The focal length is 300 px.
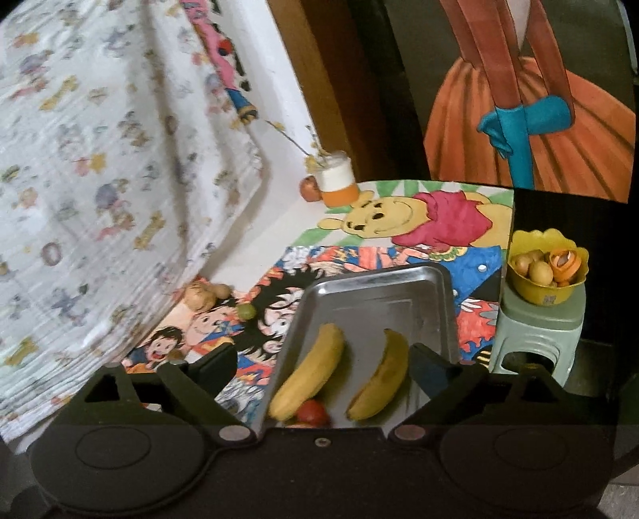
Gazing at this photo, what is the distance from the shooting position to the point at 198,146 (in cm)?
47.4

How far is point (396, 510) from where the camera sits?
0.035 m

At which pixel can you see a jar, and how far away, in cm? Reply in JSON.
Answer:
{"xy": [336, 182], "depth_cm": 58.4}

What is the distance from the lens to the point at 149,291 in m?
0.440

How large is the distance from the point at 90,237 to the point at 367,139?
0.626m

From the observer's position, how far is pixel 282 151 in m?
0.655

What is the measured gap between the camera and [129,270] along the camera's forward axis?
1.333 feet

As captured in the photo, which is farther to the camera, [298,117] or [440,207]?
[298,117]

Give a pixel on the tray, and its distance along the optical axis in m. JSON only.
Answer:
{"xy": [383, 279], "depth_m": 0.393}

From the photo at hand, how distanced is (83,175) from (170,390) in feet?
1.427

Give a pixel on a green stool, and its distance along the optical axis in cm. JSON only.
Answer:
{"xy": [539, 331], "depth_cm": 54.4}

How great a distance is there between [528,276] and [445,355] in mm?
429

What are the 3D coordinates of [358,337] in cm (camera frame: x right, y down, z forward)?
(4.3, 7.3, 34.2)

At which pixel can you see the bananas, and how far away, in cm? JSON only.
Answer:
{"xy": [309, 375], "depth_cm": 28.6}

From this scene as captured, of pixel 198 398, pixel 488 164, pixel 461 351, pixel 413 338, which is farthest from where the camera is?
pixel 488 164

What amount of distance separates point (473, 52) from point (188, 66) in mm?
606

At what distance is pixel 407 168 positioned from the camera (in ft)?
2.663

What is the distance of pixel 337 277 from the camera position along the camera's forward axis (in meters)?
0.423

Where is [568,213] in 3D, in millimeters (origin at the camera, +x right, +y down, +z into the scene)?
(645, -162, 574)

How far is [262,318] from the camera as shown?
426 mm

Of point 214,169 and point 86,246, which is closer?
point 86,246
